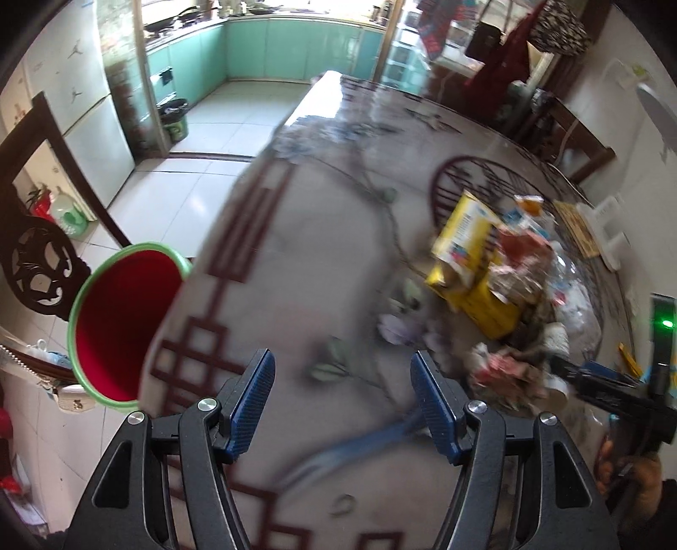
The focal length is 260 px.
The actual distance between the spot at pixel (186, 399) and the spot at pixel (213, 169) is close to 149 centimeters.
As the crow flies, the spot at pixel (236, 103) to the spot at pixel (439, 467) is 248 centimeters.
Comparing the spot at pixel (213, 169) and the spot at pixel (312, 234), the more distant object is the spot at pixel (213, 169).
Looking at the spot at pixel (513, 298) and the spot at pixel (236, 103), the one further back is the spot at pixel (236, 103).
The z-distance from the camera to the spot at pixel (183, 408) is 17 centimeters.
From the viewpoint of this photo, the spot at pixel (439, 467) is 18 centimeters away.
